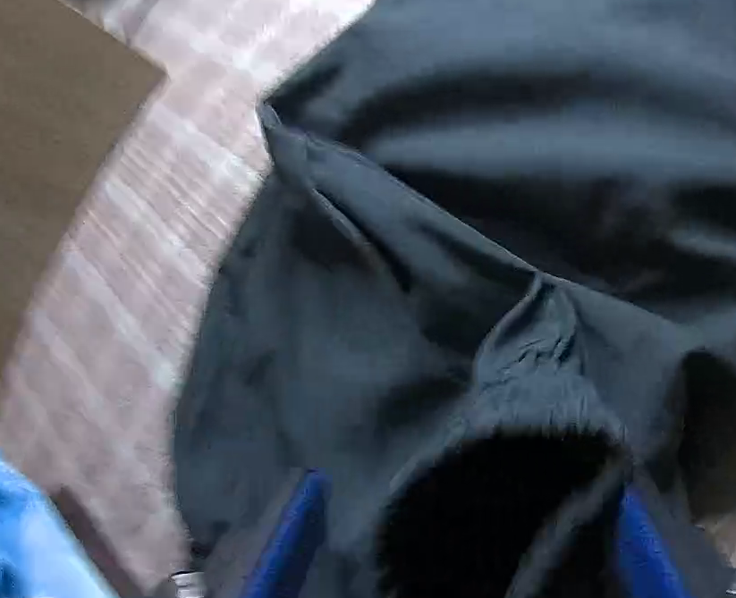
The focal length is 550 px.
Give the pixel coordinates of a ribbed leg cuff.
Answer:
(503, 511)

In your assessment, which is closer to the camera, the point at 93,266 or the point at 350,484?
the point at 350,484

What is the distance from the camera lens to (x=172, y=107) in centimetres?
26.5

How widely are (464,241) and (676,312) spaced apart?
0.065 m

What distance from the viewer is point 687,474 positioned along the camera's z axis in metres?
0.138

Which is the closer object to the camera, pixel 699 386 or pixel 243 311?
pixel 699 386

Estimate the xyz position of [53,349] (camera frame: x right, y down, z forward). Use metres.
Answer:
(-0.178, 0.025, 0.271)

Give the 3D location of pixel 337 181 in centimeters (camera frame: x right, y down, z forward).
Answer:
(-1.0, -3.8, 17.6)

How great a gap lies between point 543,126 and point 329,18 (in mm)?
129

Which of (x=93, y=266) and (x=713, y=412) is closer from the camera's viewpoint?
(x=713, y=412)

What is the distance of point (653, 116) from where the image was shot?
15.3 centimetres

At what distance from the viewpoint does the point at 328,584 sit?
171 millimetres

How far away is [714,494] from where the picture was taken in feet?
0.433

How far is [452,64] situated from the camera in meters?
0.178

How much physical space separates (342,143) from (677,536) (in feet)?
0.523

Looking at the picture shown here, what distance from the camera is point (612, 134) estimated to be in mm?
156

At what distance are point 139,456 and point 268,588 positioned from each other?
0.178 m

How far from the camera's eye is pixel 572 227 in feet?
0.511
